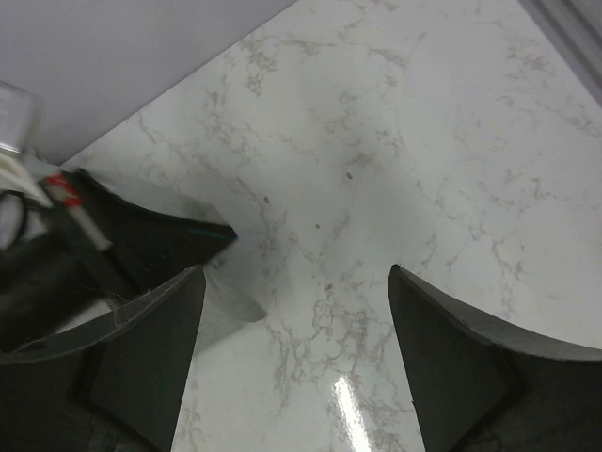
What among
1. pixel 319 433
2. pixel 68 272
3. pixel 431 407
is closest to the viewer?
pixel 431 407

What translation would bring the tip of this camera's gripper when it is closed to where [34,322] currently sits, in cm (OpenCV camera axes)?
(-14.3, 3.1, 5.0)

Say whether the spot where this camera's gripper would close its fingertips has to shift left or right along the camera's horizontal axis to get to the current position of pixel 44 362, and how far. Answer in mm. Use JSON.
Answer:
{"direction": "left", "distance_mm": 39}

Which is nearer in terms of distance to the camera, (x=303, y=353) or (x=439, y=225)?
(x=439, y=225)

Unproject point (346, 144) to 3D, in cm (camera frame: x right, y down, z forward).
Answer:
(6.6, -11.4, 51.1)

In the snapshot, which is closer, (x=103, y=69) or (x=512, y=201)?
(x=512, y=201)

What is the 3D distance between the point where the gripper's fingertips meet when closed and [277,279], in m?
0.363

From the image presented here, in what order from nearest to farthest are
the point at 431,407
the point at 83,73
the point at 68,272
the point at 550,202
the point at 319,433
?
1. the point at 431,407
2. the point at 68,272
3. the point at 550,202
4. the point at 319,433
5. the point at 83,73

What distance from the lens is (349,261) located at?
46.8 cm

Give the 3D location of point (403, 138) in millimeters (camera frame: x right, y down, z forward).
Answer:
(135, -114, 477)

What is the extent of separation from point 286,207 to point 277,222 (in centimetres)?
2.5

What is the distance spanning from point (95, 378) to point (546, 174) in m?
0.456

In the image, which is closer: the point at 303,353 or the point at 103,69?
the point at 303,353

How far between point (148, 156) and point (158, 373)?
2.153 feet

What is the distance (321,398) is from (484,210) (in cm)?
29.2

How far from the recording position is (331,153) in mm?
518

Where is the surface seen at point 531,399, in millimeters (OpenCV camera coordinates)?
(37, 28, 58)

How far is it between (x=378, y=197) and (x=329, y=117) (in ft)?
0.485

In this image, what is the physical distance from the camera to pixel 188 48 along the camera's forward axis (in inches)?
25.41

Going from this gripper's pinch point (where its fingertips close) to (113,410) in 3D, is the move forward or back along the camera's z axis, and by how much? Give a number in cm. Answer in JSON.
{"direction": "back", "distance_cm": 7.1}

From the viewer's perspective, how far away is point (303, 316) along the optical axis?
18.79 inches

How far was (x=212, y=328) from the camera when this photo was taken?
533 millimetres

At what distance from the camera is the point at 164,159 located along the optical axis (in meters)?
0.665

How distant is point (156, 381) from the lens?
10.1 cm

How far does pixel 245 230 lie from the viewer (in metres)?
0.549

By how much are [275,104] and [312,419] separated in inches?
17.81

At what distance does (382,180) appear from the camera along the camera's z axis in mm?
475
